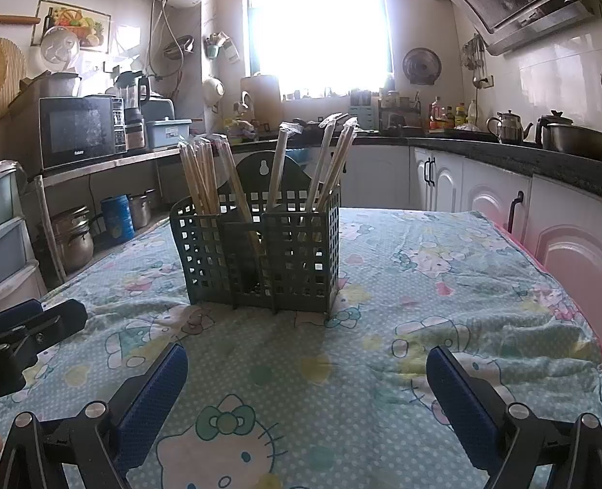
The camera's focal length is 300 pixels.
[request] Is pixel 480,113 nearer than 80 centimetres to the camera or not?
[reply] no
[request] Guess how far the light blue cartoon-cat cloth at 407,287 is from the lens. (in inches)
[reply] 13.2 inches
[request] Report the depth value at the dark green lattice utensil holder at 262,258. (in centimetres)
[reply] 29.7 centimetres
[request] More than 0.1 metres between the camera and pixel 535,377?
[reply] yes
